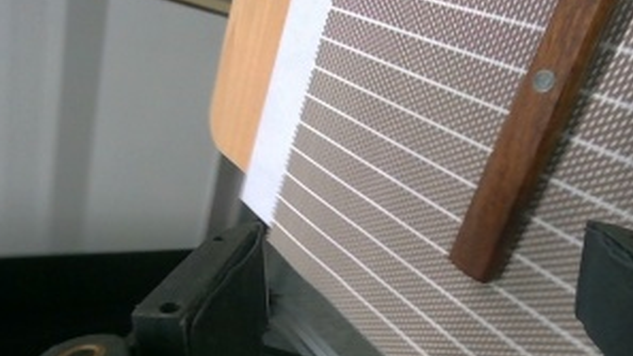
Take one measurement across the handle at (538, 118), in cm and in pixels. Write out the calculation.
Real span ~ 1.5 cm
Endpoints: (511, 107), (562, 128)
Apparent span = sqrt((562 - 511)**2 + (128 - 107)**2) = 55 px
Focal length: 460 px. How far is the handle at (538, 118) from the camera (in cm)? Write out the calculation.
Distance = focal length * real span / apparent span = 460 * 1.5 / 55 = 12.5 cm
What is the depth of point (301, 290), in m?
0.220
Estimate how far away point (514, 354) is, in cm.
14.5
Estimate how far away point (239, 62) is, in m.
0.290
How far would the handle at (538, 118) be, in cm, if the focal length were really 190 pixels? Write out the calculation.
Distance = focal length * real span / apparent span = 190 * 1.5 / 55 = 5.2 cm
